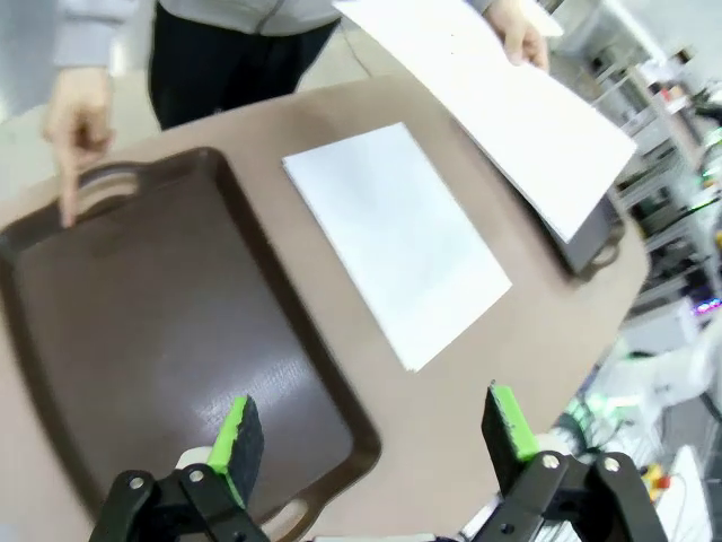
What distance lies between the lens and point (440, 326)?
49.9 cm

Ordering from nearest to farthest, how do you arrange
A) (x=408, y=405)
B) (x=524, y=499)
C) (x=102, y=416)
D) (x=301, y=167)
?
(x=524, y=499), (x=102, y=416), (x=408, y=405), (x=301, y=167)

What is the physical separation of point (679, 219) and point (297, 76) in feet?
6.73

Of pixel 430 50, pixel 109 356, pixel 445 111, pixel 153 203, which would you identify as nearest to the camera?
pixel 109 356

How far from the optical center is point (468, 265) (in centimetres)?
55.1

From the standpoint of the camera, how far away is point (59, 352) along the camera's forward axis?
0.31 meters

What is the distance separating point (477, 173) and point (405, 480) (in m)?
0.47

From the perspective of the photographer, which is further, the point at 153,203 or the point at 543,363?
the point at 543,363

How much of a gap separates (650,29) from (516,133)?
15.464ft

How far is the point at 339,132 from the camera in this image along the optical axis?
540 millimetres

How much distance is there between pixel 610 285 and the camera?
695mm

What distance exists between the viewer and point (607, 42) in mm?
3560

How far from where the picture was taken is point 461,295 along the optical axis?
1.733ft

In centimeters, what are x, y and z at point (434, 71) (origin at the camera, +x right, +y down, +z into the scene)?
(7.3, -19.8, 35.8)

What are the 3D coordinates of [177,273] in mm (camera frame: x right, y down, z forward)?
(-185, -2, 386)

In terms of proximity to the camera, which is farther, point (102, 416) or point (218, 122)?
point (218, 122)

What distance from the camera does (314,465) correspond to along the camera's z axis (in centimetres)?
37.6

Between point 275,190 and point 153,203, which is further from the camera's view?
point 275,190

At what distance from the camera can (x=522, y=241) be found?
0.62m

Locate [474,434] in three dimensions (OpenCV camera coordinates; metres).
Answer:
(0.142, 0.197, 0.468)

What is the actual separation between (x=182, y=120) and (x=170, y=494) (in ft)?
2.58

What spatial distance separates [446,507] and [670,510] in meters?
0.82

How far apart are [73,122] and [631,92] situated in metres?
4.62
